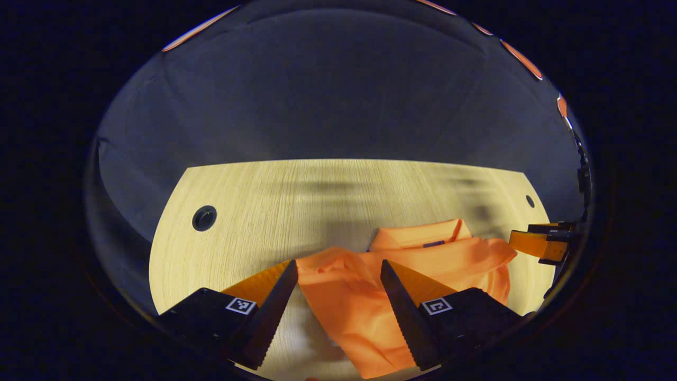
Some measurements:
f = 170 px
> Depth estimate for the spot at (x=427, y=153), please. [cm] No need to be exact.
34 cm.
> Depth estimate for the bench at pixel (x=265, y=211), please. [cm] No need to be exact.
28 cm.
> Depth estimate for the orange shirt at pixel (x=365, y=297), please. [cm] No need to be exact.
18 cm.
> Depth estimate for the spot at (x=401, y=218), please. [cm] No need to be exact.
27 cm.
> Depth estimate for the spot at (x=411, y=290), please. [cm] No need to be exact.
9 cm.
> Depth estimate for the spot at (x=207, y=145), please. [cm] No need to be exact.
31 cm.
